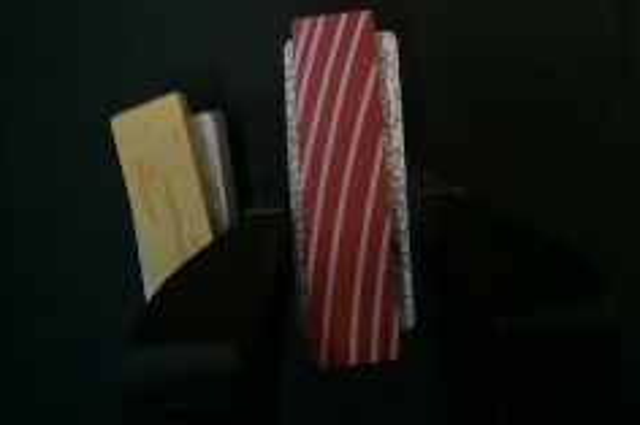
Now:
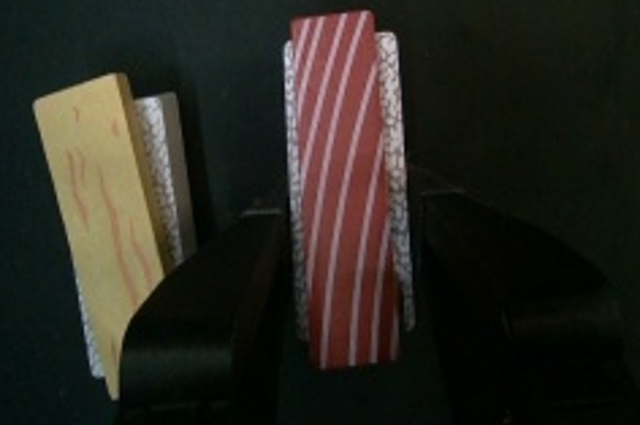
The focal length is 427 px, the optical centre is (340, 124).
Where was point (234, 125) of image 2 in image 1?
[274, 137]
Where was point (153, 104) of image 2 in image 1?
[206, 118]
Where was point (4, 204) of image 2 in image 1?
[81, 211]
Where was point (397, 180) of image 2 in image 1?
moved
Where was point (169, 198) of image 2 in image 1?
[221, 201]
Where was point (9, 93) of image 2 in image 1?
[86, 116]
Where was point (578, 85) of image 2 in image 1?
[585, 88]
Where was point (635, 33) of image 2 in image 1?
[638, 38]
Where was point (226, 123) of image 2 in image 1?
[267, 135]
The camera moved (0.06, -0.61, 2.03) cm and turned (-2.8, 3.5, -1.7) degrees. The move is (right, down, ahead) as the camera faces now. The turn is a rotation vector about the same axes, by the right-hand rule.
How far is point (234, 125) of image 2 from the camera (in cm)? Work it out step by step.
Same point in image 1: (274, 137)
Lens distortion: small
Corrected for the turn = (274, 137) rotated by (2.8, -3.5, 1.7) degrees = (247, 114)
Shift in x = 247 − 234 = 13 px
Pixels from centre = 247 − 340 = -93 px
Depth = (focal length × move right − pixels from centre × move ahead) / shift = (427 × 0.06 − (-93) × 2.03) / 13 = (25.62 − (-188.79)) / 13 = 214.41 / 13 = 16.5 cm
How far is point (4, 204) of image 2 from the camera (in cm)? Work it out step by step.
Same point in image 1: (81, 211)
Lens distortion: small, but non-square pixels can throw off triangulation
Depth by eye ≈ 15.2 cm
